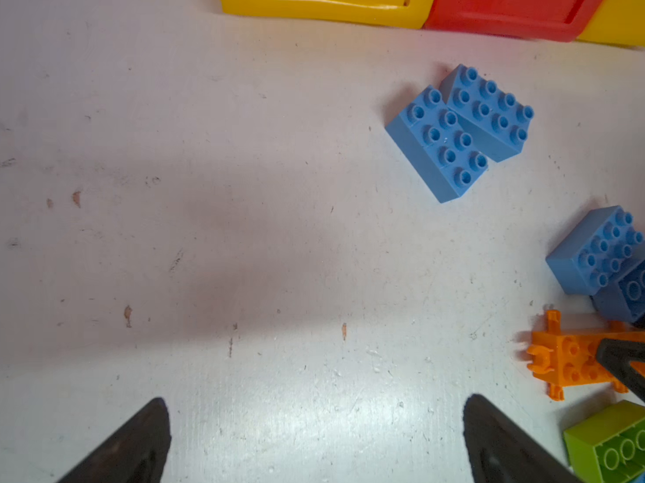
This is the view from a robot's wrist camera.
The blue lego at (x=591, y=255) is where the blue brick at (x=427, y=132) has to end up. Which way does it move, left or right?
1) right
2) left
1)
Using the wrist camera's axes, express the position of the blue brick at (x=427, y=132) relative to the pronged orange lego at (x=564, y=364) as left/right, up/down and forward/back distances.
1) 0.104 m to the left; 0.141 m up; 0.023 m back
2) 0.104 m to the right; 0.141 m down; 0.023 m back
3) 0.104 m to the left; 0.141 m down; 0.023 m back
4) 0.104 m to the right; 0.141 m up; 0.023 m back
1)
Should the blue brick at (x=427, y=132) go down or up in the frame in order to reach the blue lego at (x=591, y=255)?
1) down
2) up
1)
